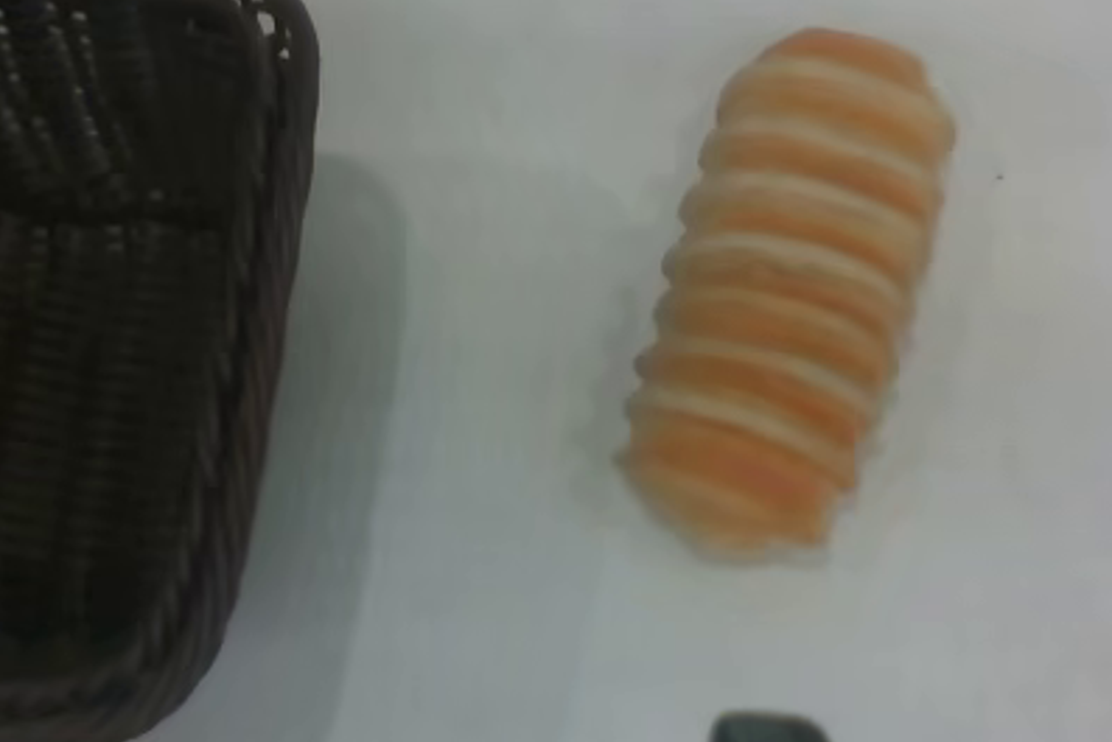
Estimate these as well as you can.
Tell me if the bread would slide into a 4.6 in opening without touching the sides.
yes
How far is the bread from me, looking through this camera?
around 16.4 in
